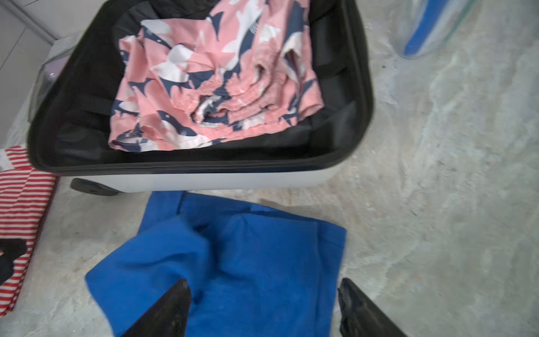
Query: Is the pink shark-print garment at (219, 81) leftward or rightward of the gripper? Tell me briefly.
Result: The pink shark-print garment lies to the gripper's left.
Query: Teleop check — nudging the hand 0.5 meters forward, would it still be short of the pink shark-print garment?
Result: No.
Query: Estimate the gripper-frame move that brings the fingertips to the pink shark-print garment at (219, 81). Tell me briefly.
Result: You'd move 0.052 meters left, 0.084 meters up and 0.228 meters forward.
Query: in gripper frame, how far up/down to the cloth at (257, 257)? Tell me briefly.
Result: You'd move 0.093 meters down.
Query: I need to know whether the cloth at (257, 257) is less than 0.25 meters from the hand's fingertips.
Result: Yes.
